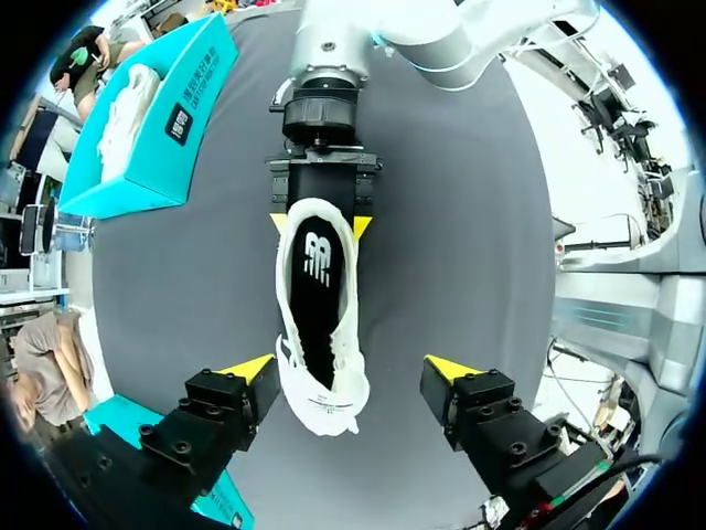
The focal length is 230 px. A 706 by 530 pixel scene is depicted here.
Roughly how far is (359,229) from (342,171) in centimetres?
10.2

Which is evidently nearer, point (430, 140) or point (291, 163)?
point (291, 163)

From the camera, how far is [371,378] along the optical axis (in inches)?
12.05

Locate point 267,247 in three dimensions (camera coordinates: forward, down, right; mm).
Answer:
(297, -30, -112)

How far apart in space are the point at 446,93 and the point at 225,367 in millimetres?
600

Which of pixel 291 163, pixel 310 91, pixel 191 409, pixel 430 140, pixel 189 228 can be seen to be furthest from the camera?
pixel 430 140

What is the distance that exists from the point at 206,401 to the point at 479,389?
9.5cm

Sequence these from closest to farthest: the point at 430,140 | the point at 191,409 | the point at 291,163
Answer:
the point at 191,409 < the point at 291,163 < the point at 430,140

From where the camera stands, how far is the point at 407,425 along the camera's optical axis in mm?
310

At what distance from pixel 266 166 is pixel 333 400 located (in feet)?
1.042

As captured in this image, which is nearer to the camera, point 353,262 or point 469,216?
point 353,262

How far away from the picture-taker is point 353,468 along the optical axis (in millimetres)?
306

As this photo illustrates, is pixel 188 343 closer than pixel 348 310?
No

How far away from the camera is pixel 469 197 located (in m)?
0.315

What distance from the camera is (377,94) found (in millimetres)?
307

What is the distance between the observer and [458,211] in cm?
31.4

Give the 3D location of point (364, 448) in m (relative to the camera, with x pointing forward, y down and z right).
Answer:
(0.306, 0.297, 0.022)

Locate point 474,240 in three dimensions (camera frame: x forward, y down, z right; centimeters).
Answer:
(31.5, -4.6, 18.7)

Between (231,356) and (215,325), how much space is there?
5.1cm

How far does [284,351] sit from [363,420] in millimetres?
163

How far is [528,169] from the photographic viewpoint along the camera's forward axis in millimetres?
324

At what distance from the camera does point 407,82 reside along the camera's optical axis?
1.019 ft

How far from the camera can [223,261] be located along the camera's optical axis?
0.962 ft
